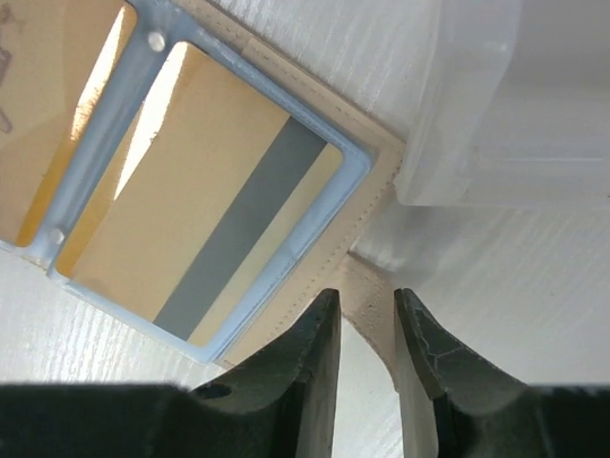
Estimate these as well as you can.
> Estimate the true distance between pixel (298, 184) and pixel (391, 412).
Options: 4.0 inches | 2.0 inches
4.0 inches
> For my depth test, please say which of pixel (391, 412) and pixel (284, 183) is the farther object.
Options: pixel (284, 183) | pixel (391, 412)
pixel (391, 412)
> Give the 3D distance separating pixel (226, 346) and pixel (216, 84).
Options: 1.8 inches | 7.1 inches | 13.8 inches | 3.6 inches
3.6 inches
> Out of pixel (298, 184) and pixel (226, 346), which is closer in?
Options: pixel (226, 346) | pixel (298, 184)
pixel (298, 184)
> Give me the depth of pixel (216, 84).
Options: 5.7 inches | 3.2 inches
5.7 inches
